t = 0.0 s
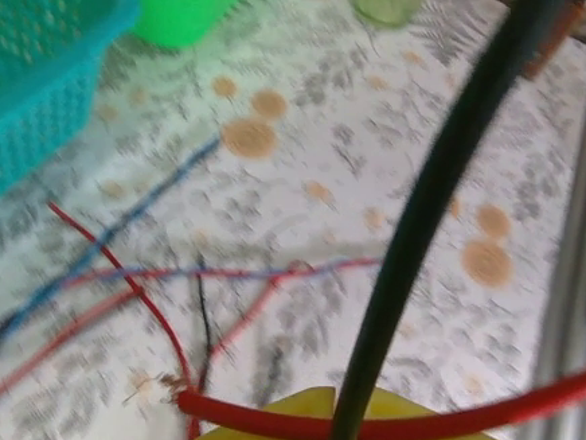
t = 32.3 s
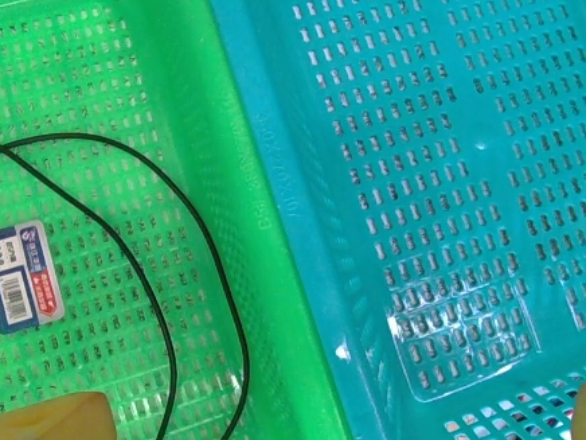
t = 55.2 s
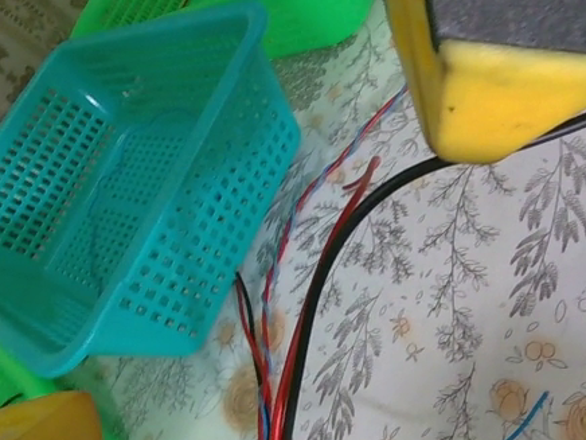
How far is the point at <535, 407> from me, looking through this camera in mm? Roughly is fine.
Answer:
Somewhere near 229 mm.
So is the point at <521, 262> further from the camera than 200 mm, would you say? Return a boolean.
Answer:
true
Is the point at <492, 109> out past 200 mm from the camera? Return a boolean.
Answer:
false
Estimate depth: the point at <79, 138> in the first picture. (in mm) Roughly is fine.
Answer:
The point at <79, 138> in the first picture sits about 378 mm away.
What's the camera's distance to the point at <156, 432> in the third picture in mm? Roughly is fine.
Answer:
Close to 364 mm.
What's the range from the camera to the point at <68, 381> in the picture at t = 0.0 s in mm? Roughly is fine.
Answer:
That's 292 mm.
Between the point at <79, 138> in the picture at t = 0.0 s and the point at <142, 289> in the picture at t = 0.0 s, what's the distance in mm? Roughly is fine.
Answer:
roughly 127 mm
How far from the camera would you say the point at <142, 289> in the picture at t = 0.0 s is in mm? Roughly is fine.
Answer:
About 326 mm.
